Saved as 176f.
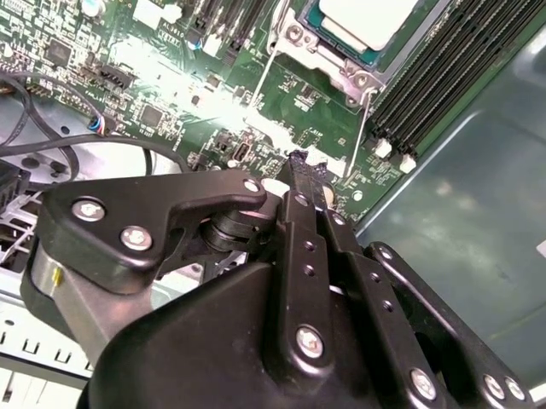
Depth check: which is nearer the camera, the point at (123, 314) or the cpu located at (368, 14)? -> The point at (123, 314)
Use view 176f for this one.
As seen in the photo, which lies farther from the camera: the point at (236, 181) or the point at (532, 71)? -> The point at (532, 71)
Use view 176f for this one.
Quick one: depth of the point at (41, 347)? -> 20.2 centimetres
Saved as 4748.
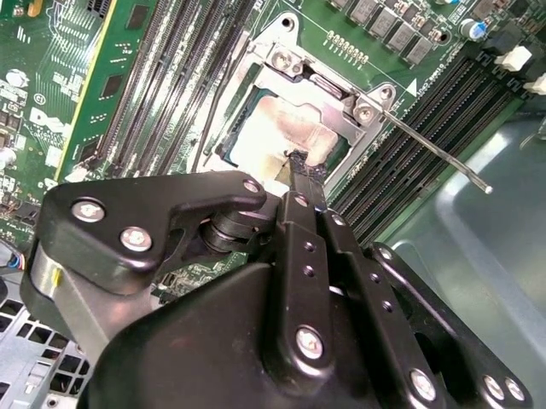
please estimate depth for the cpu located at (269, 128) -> 16.1 centimetres
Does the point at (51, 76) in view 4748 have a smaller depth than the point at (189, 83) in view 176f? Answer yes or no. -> Yes
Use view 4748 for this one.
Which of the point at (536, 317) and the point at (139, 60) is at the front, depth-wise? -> The point at (536, 317)
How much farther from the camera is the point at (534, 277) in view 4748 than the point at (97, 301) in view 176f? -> 6.6 centimetres
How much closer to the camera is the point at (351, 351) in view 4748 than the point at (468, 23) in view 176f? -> 10.6 centimetres
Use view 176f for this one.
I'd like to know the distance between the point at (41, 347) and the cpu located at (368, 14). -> 26.5 centimetres
